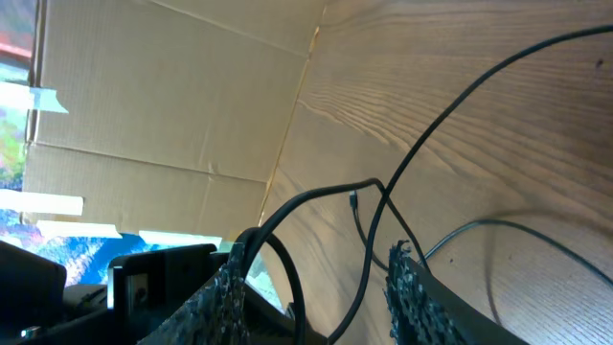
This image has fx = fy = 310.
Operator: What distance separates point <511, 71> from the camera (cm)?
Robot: About 33.2 cm.
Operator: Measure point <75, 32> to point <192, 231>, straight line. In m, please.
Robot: About 0.565 m.
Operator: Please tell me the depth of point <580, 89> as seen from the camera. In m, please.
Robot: About 0.274 m.
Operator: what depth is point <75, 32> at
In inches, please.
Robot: About 26.2 in.
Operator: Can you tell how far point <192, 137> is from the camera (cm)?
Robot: About 82.2 cm.
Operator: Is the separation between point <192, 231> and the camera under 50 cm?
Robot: No.
